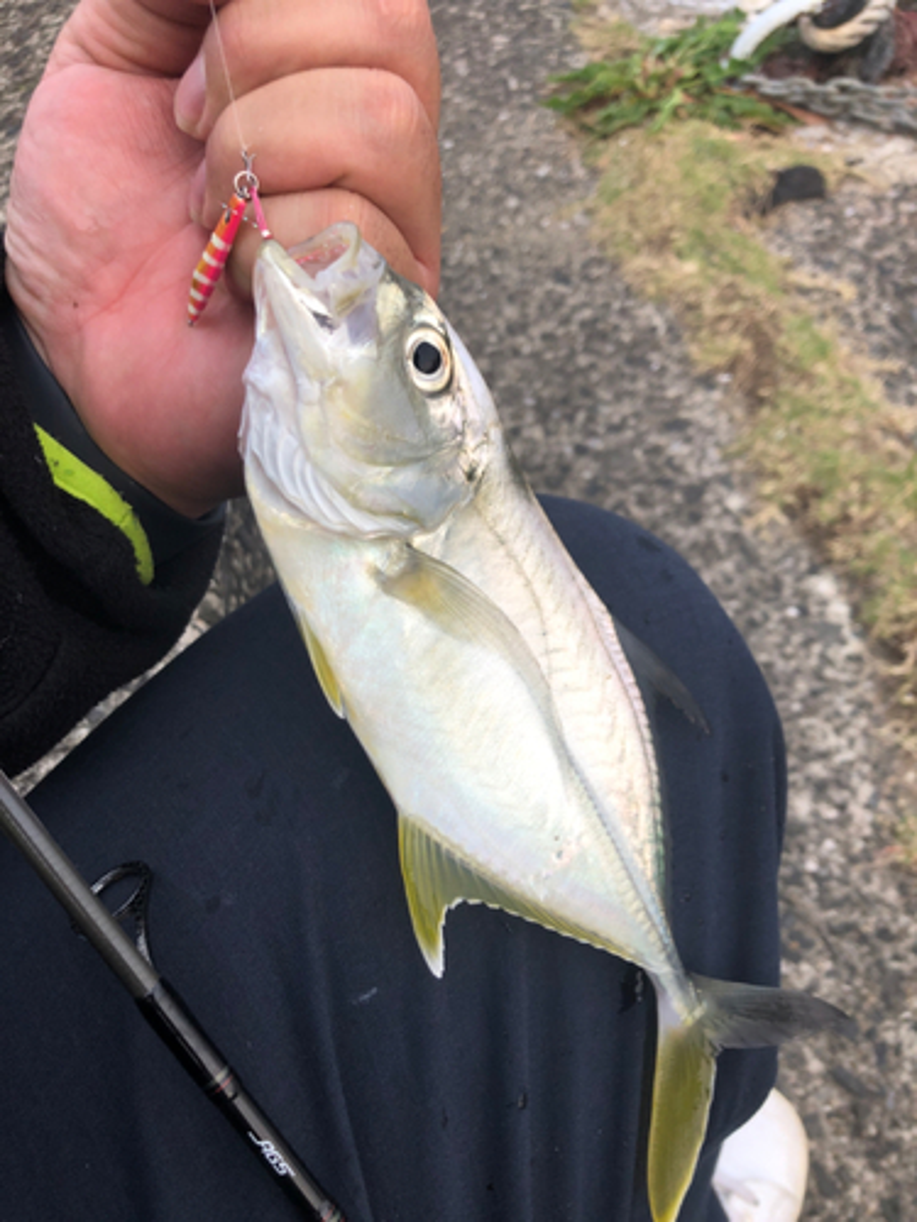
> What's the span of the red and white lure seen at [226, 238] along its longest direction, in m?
I'd say 0.033 m.
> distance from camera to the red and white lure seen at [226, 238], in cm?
Approximately 21.7 cm.
